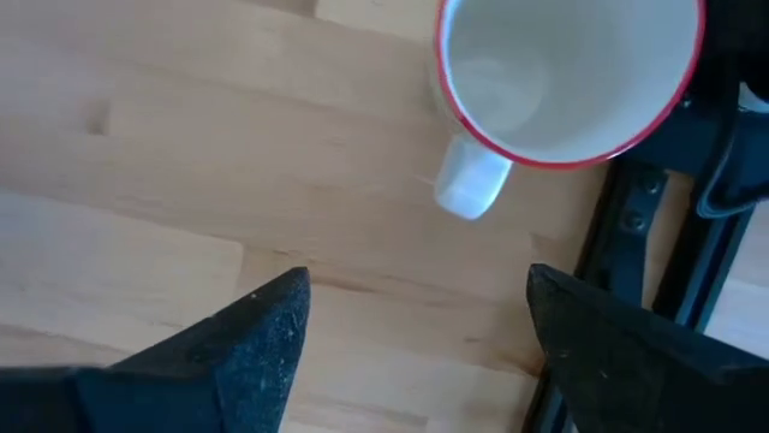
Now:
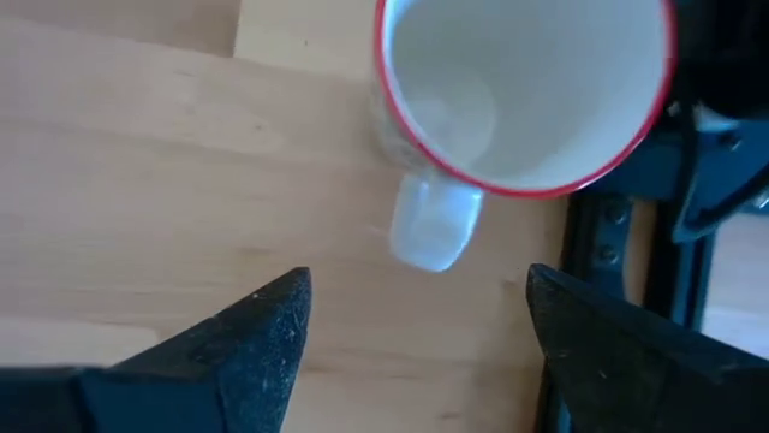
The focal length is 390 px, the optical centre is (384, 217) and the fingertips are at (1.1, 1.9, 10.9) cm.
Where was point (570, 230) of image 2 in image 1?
[606, 192]
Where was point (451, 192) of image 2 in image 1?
[486, 158]
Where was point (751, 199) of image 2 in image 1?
out of view
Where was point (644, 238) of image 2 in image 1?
[676, 209]
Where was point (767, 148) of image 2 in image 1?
out of view
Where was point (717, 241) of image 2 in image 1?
[752, 218]
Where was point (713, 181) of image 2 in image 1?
[758, 161]
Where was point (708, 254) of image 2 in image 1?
[739, 230]
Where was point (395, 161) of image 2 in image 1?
[447, 124]
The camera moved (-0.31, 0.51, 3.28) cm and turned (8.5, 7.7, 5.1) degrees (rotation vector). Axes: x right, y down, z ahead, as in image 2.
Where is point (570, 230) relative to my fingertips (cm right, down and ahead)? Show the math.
Same point in image 1: (606, 192)
Lens distortion: small
Without the rotation = (606, 192) rotated by (-8.5, -7.7, -5.1) degrees = (540, 234)
Parallax in x = 540 − 570 = -30 px
Pixels from centre = 540 − 384 = 156 px
Depth = (focal length × move right − pixels from centre × move ahead) / parallax = (390 × (-0.31) − 156 × 3.28) / (-30) = (-120.9 − 511.68) / (-30) = -632.58 / (-30) = 21.1 cm
Right of the camera = (x − centre x) × depth / focal length = (570 − 384) × 21.1 / 390 = 10.1 cm
Down from the camera = (y − centre y) × depth / focal length = (230 − 217) × 21.1 / 390 = 0.7 cm
From the fingertips = (right, down, depth) − fingertips = (10.1, 0.7, 21.1) − (1.1, 1.9, 10.9) = (9.0, -1.2, 10.2) cm
If I closed now, would that point be between the fingertips? no
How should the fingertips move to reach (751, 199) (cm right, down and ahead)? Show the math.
Same point in image 1: out of view, so can't triangulate
Estimated depth ≈ 18.1 cm
Right of the camera ≈ 17.3 cm
Down from the camera ≈ -0.9 cm
From the fingertips = (right, down, depth) − fingertips = (17.3, -0.9, 18.1) − (1.1, 1.9, 10.9) = (16.2, -2.8, 7.2) cm
If I closed now, would that point be between the fingertips? no
